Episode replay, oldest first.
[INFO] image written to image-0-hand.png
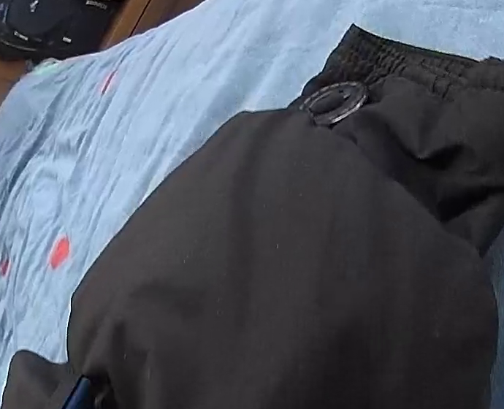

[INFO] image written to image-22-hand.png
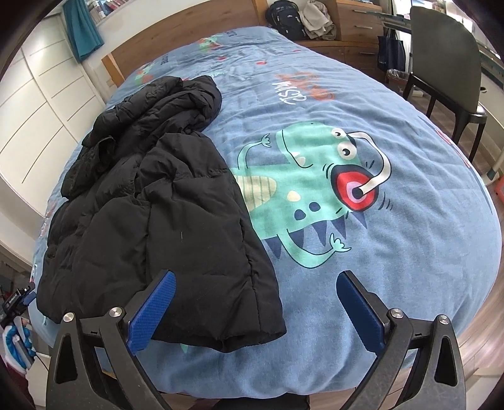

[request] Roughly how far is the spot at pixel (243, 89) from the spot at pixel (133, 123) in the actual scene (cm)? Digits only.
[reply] 28.4
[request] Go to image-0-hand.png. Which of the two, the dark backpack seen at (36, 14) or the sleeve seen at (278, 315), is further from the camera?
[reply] dark backpack
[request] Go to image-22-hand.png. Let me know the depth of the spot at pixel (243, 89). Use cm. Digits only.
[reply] 42.8
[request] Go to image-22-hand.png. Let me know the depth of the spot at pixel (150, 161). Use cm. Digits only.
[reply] 23.4
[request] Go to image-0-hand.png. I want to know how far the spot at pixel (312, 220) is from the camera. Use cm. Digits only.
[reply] 8.9
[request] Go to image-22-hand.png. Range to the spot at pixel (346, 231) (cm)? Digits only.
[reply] 19.1
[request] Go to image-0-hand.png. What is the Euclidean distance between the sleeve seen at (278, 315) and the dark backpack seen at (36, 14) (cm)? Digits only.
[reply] 141.9
